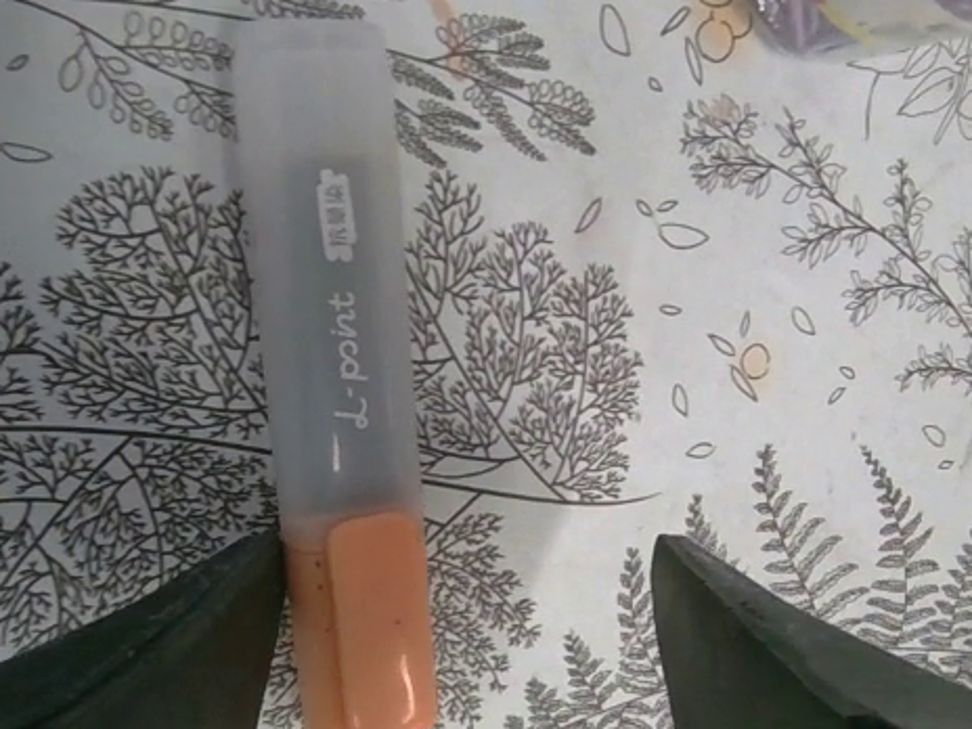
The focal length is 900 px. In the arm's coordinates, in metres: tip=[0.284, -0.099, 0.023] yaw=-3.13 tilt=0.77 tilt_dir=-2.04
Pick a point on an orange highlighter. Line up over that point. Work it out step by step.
Orange highlighter: pixel (308, 63)
Spot straight below the gripper: (440, 545)
Gap right in the image ≈ -0.020 m
Gap up in the image ≈ 0.075 m
Image right, in the arm's axes = (cos(yaw), sin(yaw)) = (cos(-3.13), sin(-3.13)) = (-1.000, -0.012)
Image up, in the arm's axes = (-sin(yaw), cos(yaw)) = (0.012, -1.000)
Move = gap right × image right + gap up × image up = -0.020 × (-1.000, -0.012) + 0.075 × (0.012, -1.000) = (0.021, -0.075) m
Goal = tip + move = (0.284, -0.099) + (0.021, -0.075) = (0.305, -0.174) m
Distance to move = √(0.021² + (-0.075)²) = 0.078 m
Lined up already (within 0.02 m)? 0.078 ≥ 0.02, so no
